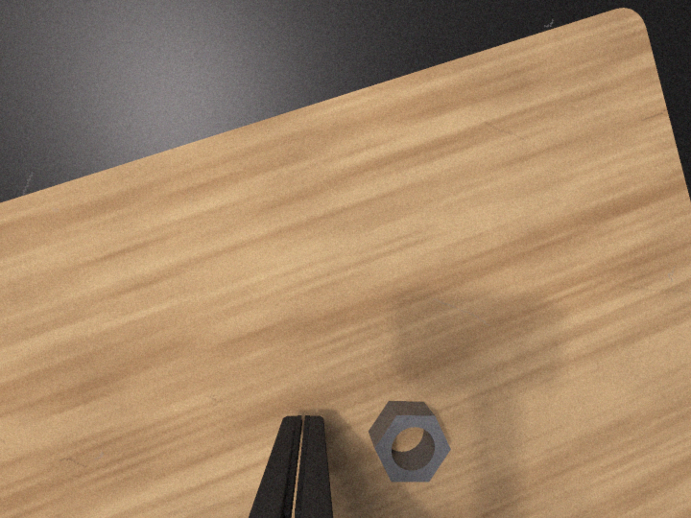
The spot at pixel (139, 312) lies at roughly 151 millimeters from the camera.
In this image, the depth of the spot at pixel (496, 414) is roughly 171 millimeters.
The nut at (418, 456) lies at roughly 161 millimeters from the camera.
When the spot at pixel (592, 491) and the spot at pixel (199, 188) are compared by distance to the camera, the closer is the spot at pixel (199, 188).
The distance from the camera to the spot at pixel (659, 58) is 171 millimeters.
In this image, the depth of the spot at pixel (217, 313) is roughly 154 millimeters.
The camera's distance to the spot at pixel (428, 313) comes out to 165 millimeters.
